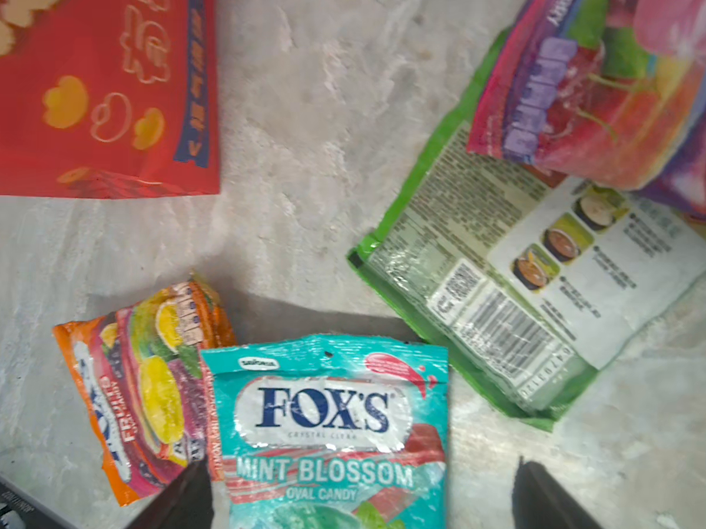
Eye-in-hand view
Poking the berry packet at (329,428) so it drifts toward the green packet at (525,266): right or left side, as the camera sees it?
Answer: left
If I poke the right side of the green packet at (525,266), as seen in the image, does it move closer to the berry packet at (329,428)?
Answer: yes
